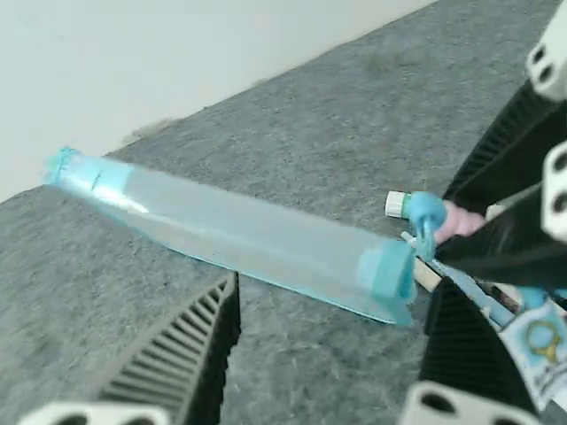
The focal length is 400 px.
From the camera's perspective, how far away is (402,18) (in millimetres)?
448

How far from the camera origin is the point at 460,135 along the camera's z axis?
0.313 meters

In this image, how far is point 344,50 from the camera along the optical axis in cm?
43.0

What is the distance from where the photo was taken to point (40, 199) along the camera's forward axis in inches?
15.89

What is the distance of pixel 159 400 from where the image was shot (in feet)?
0.255

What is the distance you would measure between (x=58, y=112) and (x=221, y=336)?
1.154 feet

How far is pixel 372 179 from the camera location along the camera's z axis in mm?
309

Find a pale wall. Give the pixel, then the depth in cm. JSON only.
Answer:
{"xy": [177, 53], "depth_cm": 38.6}

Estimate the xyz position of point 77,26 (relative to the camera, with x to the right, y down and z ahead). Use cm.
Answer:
(-17.1, -15.9, 33.4)

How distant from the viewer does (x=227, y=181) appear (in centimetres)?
35.4

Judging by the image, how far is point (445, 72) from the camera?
0.363 m

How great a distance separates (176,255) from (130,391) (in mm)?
241

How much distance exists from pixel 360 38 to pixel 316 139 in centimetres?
16.0

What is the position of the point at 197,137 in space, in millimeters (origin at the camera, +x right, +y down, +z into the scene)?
(-87, -80, 408)

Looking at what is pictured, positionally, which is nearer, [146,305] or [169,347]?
[169,347]

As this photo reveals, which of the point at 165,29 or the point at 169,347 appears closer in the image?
the point at 169,347

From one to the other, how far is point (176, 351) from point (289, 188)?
243 millimetres

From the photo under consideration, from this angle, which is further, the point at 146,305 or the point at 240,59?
the point at 240,59
